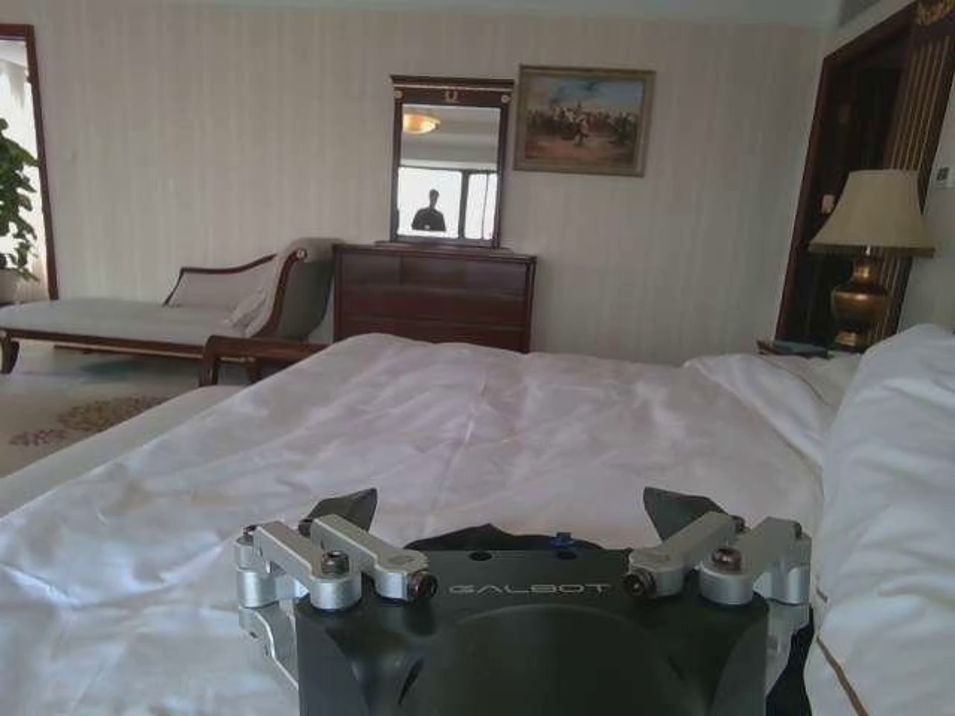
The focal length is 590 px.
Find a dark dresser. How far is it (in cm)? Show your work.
Location: (439, 294)
Endpoints: (336, 289), (531, 302)
Apparent size = √((531 - 336)² + (302 - 289)²) = 195 px
True size ≈ 112.4 cm
Depth = focal length · true size / apparent size = 590 · 112.4 / 195 = 340.1 cm
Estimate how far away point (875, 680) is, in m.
0.35
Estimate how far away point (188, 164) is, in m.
3.78
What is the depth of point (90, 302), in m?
3.75
